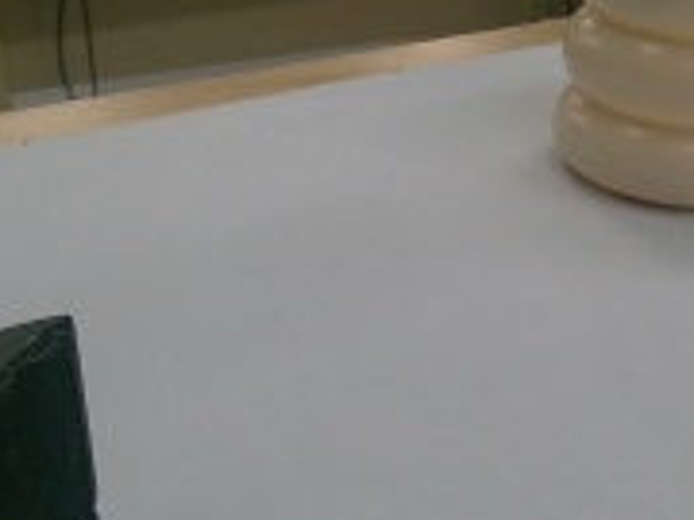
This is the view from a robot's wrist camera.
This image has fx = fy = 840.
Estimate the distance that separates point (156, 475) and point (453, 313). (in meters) 0.11 meters or so.
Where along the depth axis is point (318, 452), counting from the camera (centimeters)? 21 centimeters or so.
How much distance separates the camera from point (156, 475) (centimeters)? The depth is 20 centimeters.
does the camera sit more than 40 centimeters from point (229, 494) no
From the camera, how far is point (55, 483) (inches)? About 3 inches from the camera.
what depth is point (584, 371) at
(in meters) Close to 0.24 meters.
